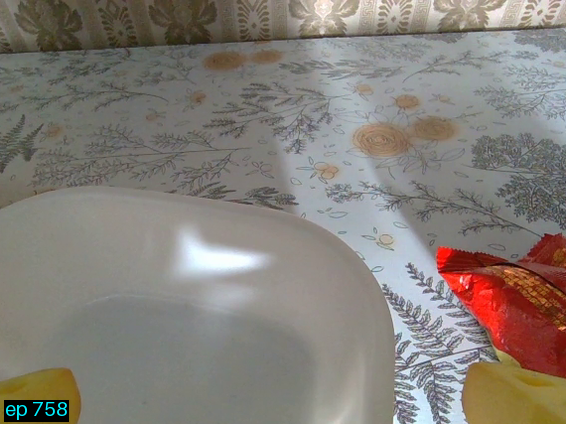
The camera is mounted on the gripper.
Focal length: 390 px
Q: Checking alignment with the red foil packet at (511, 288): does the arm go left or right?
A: right
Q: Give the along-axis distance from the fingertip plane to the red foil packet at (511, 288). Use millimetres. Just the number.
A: 64
